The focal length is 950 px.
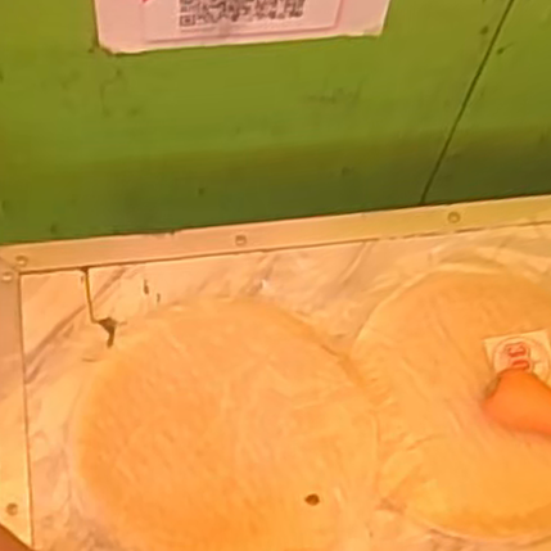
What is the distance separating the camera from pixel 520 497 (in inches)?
27.40

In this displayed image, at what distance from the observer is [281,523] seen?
2.201ft

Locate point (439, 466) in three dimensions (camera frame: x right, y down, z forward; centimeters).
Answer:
(12.1, 14.1, 70.6)

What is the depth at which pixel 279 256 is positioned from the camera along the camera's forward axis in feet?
2.544

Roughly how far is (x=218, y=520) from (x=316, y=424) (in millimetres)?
103

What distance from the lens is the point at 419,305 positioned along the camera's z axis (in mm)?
767

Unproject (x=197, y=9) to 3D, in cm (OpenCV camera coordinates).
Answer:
(-5.7, -18.8, 69.8)

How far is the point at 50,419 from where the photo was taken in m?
0.697

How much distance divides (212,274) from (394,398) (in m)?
0.173

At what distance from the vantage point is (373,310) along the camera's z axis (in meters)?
0.757

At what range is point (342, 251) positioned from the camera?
0.783 meters

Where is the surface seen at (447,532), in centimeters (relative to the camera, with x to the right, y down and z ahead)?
(12.3, 18.4, 68.3)

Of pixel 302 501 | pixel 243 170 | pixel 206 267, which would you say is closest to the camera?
pixel 302 501

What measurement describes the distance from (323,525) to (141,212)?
0.383 metres

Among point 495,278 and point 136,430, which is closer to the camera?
point 136,430

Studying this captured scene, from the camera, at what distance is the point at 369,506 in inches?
27.00

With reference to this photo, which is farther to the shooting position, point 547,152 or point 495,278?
point 547,152

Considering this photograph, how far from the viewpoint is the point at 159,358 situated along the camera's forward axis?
0.725m

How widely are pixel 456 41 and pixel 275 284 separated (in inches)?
9.25

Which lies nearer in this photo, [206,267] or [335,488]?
[335,488]

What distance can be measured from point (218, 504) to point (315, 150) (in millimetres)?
358

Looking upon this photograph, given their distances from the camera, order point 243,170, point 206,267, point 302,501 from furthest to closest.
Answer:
point 243,170, point 206,267, point 302,501

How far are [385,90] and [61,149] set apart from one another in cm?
27.9
